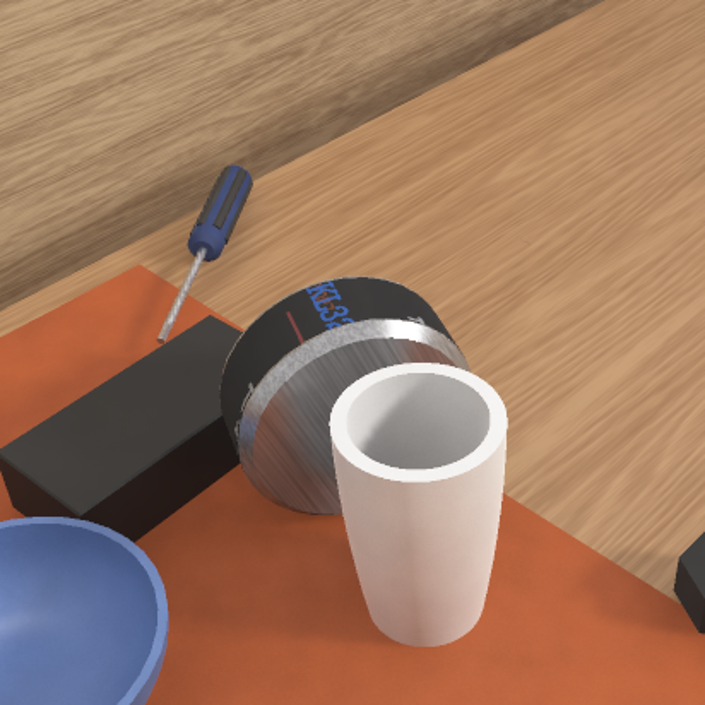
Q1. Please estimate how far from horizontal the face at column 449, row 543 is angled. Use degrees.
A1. around 87 degrees

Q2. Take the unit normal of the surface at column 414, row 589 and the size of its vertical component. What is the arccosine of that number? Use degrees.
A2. around 84 degrees

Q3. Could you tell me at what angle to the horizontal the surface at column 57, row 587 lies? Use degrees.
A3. around 46 degrees

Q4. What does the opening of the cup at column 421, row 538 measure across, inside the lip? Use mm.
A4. around 43 mm

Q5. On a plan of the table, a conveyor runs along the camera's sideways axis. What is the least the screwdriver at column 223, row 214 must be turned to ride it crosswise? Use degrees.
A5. around 12 degrees

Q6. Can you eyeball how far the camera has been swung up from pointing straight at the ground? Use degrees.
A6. around 51 degrees

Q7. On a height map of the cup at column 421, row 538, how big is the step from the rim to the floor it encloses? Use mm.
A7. around 79 mm

